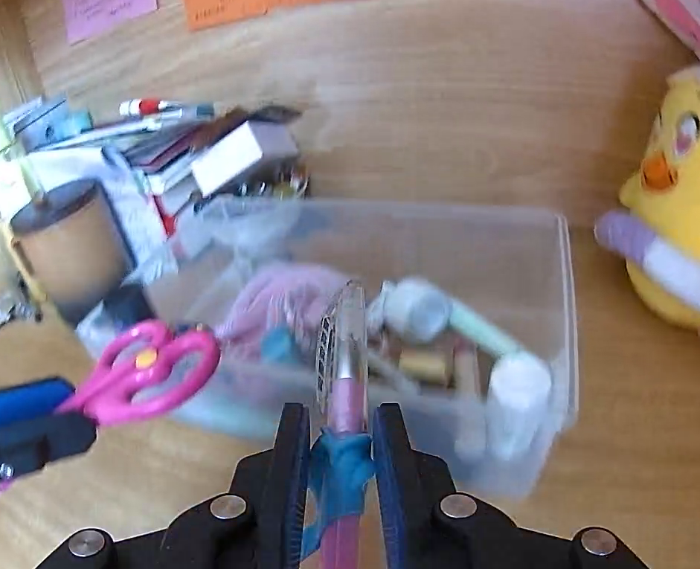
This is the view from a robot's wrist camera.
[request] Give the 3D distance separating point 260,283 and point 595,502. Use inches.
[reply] 10.3 inches.
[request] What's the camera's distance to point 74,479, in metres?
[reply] 0.235 metres.
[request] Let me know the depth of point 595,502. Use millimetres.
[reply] 185 millimetres.
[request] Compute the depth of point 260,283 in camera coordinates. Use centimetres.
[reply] 33.2 centimetres.
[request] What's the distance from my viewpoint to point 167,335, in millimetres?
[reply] 179 millimetres.
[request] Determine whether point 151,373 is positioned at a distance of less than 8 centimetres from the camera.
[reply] No.
